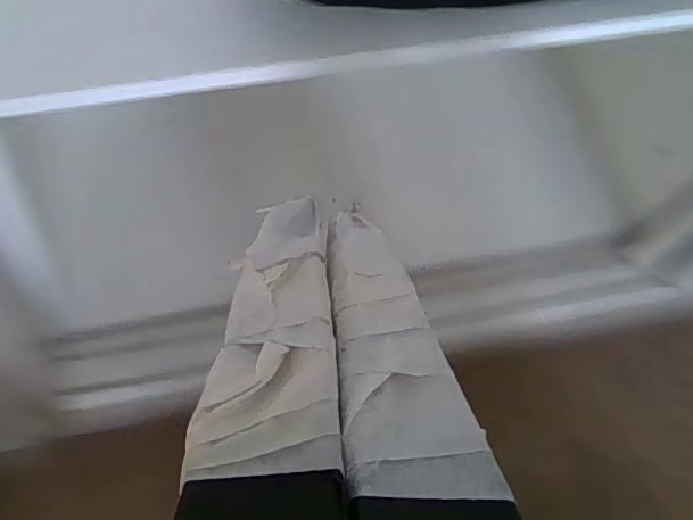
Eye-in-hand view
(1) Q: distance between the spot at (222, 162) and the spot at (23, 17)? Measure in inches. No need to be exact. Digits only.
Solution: 19
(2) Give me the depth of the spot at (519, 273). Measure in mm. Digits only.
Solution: 983
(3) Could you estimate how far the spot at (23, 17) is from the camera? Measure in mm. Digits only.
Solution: 488
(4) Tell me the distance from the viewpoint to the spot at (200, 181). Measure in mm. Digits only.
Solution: 939
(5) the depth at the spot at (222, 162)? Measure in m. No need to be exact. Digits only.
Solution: 0.96
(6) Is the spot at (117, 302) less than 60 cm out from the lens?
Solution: no
